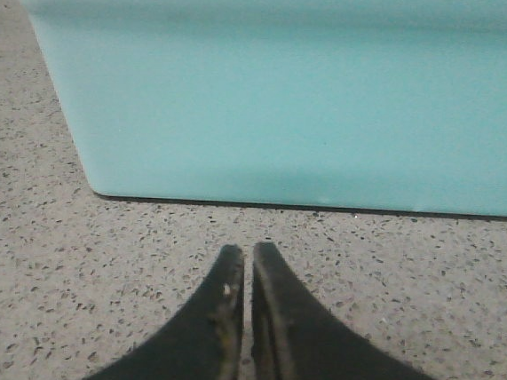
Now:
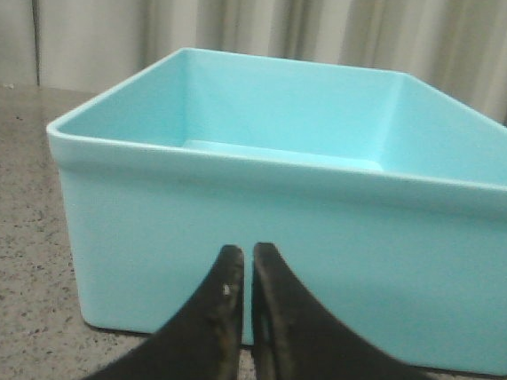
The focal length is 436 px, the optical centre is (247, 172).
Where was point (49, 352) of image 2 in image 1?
[59, 221]
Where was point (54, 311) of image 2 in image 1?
[61, 184]
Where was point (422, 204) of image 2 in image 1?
[461, 20]
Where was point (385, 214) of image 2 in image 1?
[416, 38]
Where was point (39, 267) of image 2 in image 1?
[42, 145]
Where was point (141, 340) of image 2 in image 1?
[153, 206]
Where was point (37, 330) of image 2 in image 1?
[45, 204]
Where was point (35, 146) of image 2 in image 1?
[27, 32]
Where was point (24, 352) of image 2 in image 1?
[33, 222]
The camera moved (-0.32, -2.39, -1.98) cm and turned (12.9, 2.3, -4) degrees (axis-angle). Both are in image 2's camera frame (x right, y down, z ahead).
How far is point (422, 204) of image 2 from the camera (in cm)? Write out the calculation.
Same point in image 1: (461, 20)
Lens distortion: small
With the camera's turn undone = (461, 20) rotated by (-12.9, -2.3, 4) degrees = (437, 139)
Disparity in y = 139 - 204 = -65 px
Pixels from centre = 139 - 172 = -33 px
Depth = (focal length × move down - pixels from centre × move ahead) / disparity = (436 × (-2.39) - (-33) × (-1.98)) / (-65) = (-1042.04 - 65.34) / (-65) = -1107.38 / (-65) = 17.0 cm
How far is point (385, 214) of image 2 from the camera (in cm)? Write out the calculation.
Same point in image 1: (416, 38)
Lens distortion: small
With the camera's turn undone = (416, 38) rotated by (-12.9, -2.3, 4) degrees = (395, 152)
Disparity in y = 152 - 214 = -62 px
Pixels from centre = 152 - 172 = -20 px
Depth = (focal length × move down - pixels from centre × move ahead) / disparity = (436 × (-2.39) - (-20) × (-1.98)) / (-62) = (-1042.04 - 39.6) / (-62) = -1081.64 / (-62) = 17.4 cm
